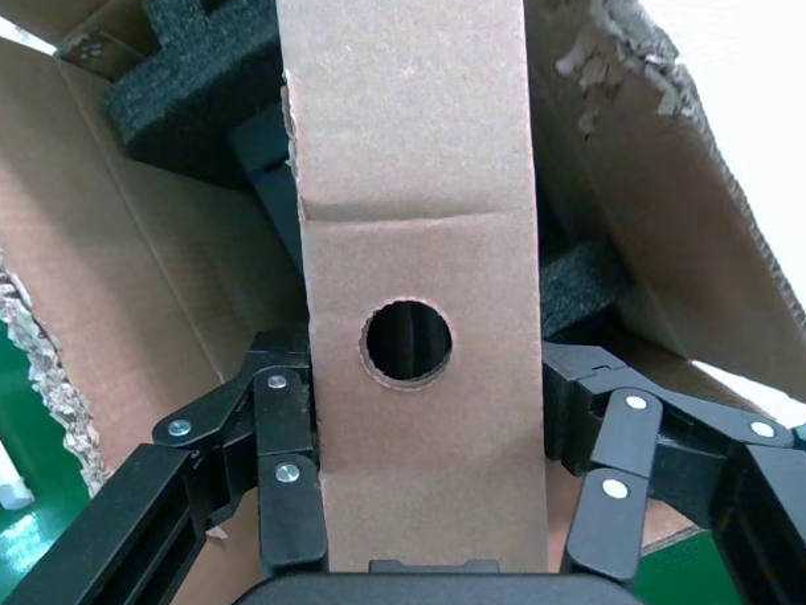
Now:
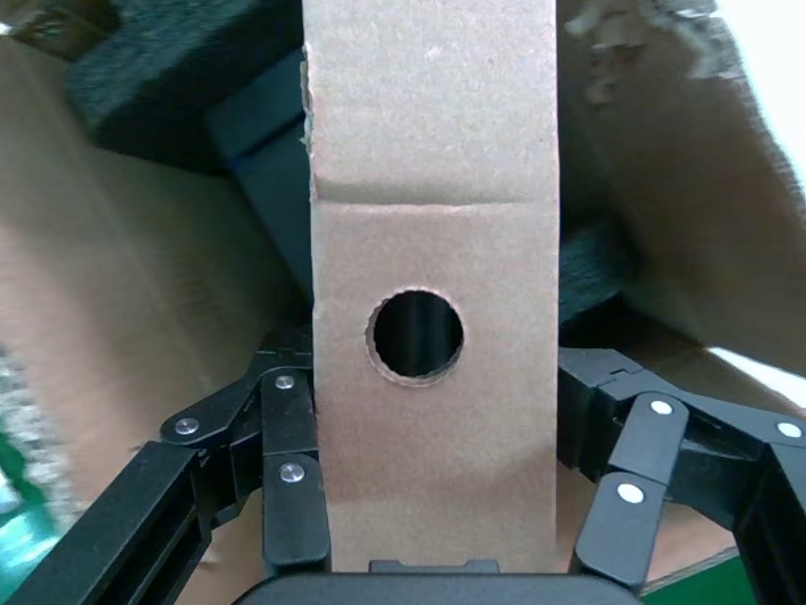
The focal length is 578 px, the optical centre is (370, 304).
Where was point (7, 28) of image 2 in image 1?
[56, 49]
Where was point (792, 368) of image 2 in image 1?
[755, 377]
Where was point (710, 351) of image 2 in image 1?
[691, 363]
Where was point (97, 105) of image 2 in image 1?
[132, 120]
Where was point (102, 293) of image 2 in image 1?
[131, 289]
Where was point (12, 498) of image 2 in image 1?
[25, 495]
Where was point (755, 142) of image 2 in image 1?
[711, 169]
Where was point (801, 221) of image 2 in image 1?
[751, 240]
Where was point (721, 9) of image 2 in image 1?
[682, 55]
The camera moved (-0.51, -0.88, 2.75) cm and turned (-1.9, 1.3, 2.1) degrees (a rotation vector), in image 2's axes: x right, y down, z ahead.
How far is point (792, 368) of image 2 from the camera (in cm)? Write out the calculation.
Same point in image 1: (755, 377)
Lens distortion: small
Without the rotation = (755, 377) rotated by (1.9, -1.3, -2.1) degrees = (737, 343)
Parallax in x = 737 - 792 = -55 px
Pixels from centre = 737 - 370 = 367 px
Depth = (focal length · move right - pixels from centre · move ahead) / parallax = (578 · (-0.51) - 367 · 2.75) / (-55) = (-294.78 - 1009.25) / (-55) = -1304.03 / (-55) = 23.7 cm
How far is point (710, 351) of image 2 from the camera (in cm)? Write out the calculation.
Same point in image 1: (691, 363)
Lens distortion: small
Without the rotation = (691, 363) rotated by (1.9, -1.3, -2.1) degrees = (675, 332)
Parallax in x = 675 - 710 = -35 px
Pixels from centre = 675 - 370 = 305 px
Depth = (focal length · move right - pixels from centre · move ahead) / parallax = (578 · (-0.51) - 305 · 2.75) / (-35) = (-294.78 - 838.75) / (-35) = -1133.53 / (-35) = 32.4 cm
